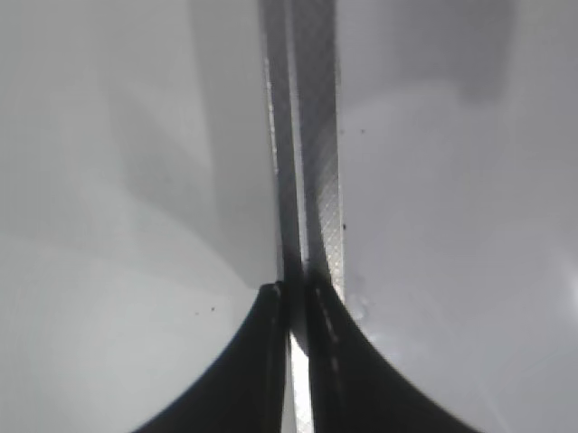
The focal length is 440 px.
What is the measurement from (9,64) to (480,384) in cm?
15.4

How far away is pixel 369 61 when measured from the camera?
0.341 ft

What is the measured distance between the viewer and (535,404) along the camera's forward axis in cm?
14.5

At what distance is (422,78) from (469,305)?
0.221ft

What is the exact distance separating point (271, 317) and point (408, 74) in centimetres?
6.5

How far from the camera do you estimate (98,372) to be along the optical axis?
12.9cm

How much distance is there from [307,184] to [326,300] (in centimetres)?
3.0

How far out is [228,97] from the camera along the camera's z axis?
107mm

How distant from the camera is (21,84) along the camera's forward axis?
0.328ft

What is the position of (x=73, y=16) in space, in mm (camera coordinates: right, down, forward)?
(-47, -43, 96)

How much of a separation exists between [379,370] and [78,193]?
81 mm

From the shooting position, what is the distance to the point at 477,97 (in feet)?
0.352

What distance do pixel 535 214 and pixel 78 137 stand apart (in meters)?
0.120

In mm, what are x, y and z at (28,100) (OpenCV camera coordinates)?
(-59, -26, 101)

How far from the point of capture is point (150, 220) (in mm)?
114

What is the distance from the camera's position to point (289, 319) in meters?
0.125

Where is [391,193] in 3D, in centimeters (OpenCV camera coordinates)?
(2.7, -0.6, 11.7)

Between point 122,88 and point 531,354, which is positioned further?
point 531,354

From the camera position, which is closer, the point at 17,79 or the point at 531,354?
the point at 17,79

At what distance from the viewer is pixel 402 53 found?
0.103 m
